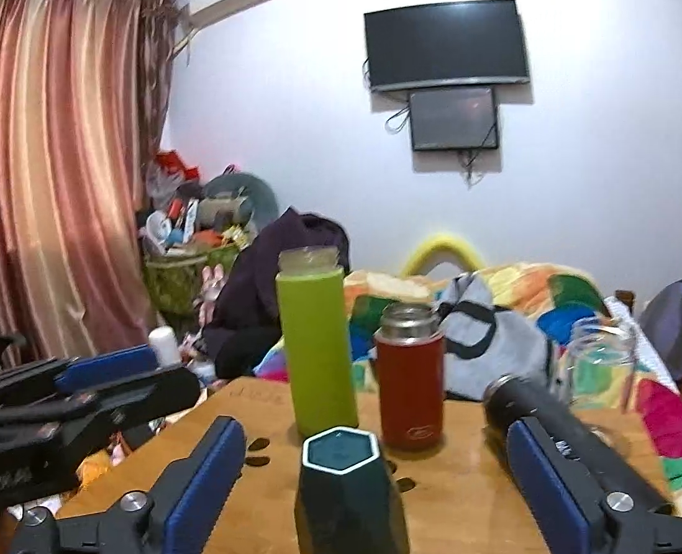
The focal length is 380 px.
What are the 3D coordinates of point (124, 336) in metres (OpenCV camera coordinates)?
(-1.121, 0.271, 1.738)

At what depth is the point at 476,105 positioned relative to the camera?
60.41 inches

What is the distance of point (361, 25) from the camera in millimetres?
1670

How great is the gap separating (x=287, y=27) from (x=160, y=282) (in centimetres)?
156.6

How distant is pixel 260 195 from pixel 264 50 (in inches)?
34.12

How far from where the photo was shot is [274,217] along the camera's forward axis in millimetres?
2007

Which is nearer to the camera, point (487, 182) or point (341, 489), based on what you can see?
point (341, 489)

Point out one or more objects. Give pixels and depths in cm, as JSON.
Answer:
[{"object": "cup", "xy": [351, 520], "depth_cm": 17.4}]

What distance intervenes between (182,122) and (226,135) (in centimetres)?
39.6

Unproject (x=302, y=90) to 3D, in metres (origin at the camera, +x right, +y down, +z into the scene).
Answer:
(-0.220, -0.999, 1.882)

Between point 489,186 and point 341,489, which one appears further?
point 489,186

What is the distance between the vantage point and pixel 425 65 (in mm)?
1574

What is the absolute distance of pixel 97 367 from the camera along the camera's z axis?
166mm

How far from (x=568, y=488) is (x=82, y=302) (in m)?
2.008

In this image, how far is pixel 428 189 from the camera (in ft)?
5.879

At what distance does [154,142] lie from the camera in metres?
2.115

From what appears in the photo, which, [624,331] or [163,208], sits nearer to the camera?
[624,331]

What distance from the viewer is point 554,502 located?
0.218ft
